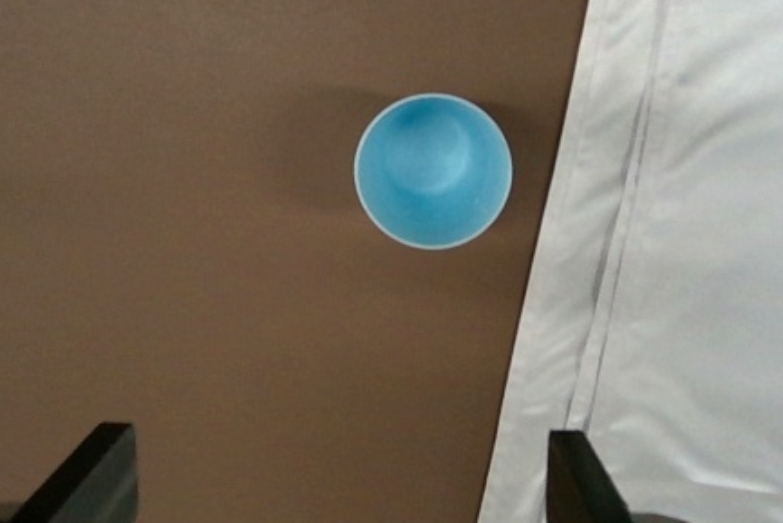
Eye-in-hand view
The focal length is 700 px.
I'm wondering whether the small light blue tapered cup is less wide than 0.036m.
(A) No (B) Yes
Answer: (A)
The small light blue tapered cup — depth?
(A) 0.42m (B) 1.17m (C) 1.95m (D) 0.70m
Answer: (A)
